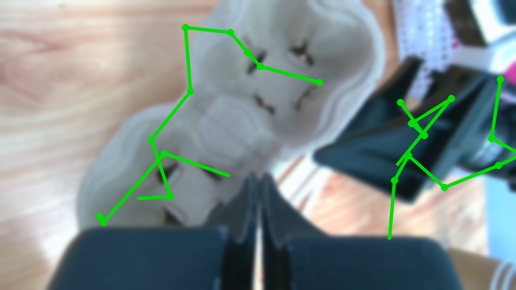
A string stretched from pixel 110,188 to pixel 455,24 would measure 28cm.
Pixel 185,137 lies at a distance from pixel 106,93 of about 10cm.
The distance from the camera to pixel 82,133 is 21cm.
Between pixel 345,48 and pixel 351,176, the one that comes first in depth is pixel 345,48.
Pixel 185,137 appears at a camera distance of 16cm.
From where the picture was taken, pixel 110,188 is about 16cm away.
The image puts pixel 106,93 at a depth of 21cm.
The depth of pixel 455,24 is 20cm.
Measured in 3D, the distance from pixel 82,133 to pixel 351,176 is 22cm.
